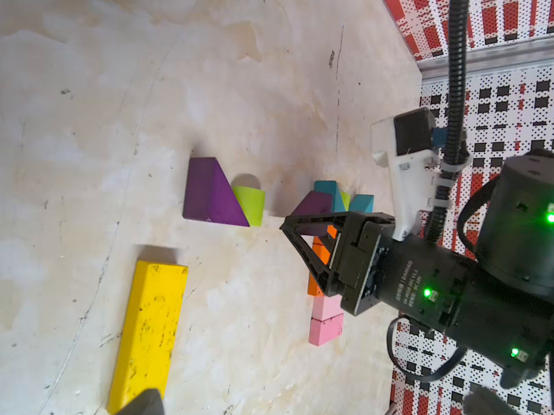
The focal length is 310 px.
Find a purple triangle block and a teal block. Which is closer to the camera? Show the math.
Purple triangle block: at (212, 204), depth: about 21.3 cm
Teal block: at (328, 187), depth: about 35.4 cm
Comparison: 21.3 < 35.4
Closer: purple triangle block
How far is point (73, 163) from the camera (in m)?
0.17
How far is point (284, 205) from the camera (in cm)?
32.0
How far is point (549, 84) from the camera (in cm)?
60.6
